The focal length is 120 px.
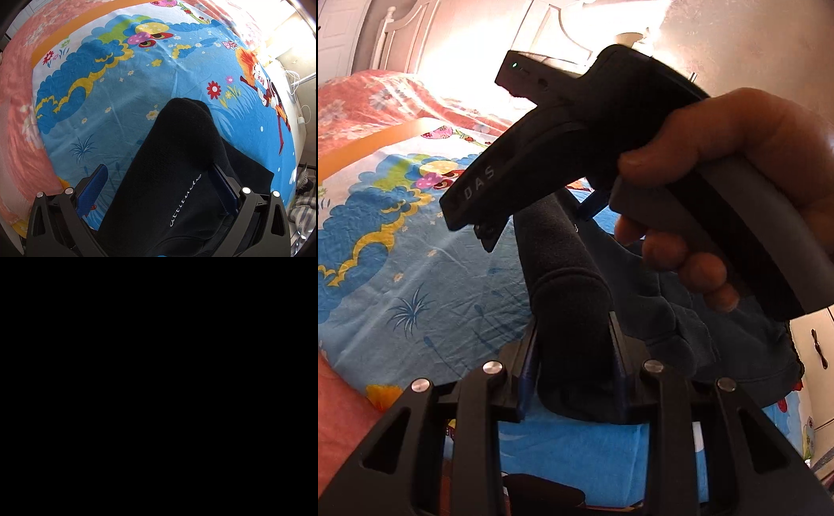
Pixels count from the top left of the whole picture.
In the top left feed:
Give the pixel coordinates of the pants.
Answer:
(174,162)

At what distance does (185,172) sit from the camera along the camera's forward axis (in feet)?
0.33

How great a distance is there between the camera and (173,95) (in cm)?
20.0

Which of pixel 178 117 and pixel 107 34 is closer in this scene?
pixel 178 117

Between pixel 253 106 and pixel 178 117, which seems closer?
pixel 178 117

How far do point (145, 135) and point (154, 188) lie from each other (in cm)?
11.4

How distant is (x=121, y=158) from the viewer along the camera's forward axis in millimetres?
185

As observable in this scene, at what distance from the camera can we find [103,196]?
0.575 feet

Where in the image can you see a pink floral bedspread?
(15, 98)

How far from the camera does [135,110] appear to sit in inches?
7.61

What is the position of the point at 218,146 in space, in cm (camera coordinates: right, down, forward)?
(5.9, 1.5, 11.0)

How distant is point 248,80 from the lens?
224 millimetres

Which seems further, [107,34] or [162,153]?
[107,34]

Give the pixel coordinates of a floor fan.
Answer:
(304,175)

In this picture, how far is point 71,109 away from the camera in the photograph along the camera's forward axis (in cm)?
18.8

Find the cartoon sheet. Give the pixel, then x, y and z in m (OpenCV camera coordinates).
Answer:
(138, 83), at (-0.037, -0.085, 0.203)

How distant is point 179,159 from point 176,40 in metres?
0.27

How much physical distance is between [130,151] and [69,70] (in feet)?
0.76

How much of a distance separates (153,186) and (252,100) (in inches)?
11.21

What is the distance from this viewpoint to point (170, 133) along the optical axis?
106 millimetres

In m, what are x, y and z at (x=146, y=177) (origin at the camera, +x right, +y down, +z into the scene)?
(-0.009, 0.034, 0.087)
